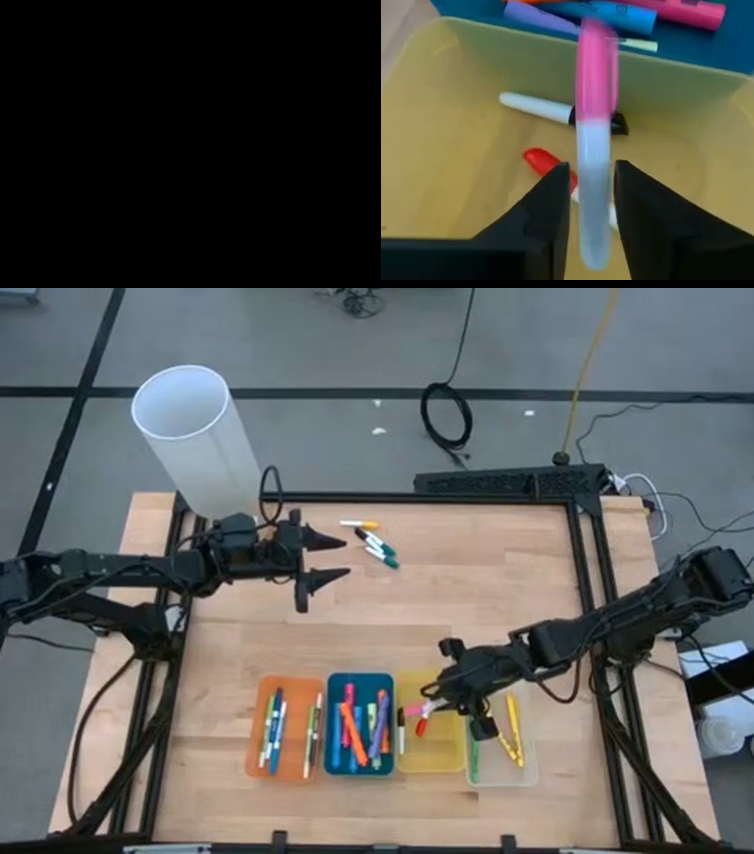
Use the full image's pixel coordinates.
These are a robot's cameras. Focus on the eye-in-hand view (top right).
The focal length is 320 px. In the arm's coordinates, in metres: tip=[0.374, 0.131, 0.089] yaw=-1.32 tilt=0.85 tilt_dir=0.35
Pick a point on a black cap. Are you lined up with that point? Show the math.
Black cap: at (619, 124)
Spot straight below the gripper: (589, 172)
Offset right in the image ~ 0.019 m
Offset up in the image ~ 0.056 m
Image right, in the arm's axes = (cos(yaw), sin(yaw)) = (cos(-1.32), sin(-1.32)) = (0.248, -0.969)
Image up, in the arm's axes = (-sin(yaw), cos(yaw)) = (0.969, 0.248)
Move = offset right * image right + offset up * image up = 0.019 * (0.248, -0.969) + 0.056 * (0.969, 0.248) = (0.059, -0.005) m
Goal = tip + move = (0.374, 0.131) + (0.059, -0.005) = (0.433, 0.126) m
Distance to move = sqrt(0.059**2 + (-0.005)**2) = 0.059 m
Lined up (within 0.02 m)? 0.059 >= 0.02, so no
